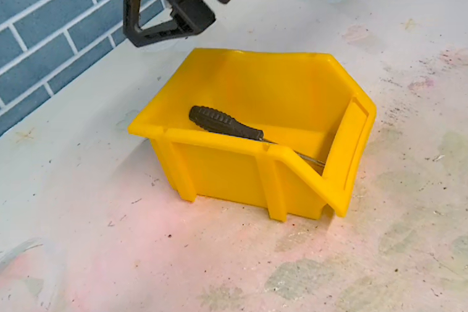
need width of the yellow plastic bin
I need it in centimetres. -> It's about 12.5cm across.
Tell me the distance between the camera and the yellow plastic bin. I need it in centimetres. -> Somewhere near 38.5cm.
What is the longest dimension of the yellow plastic bin, in centimetres? -> I'd put the yellow plastic bin at 18.5cm.
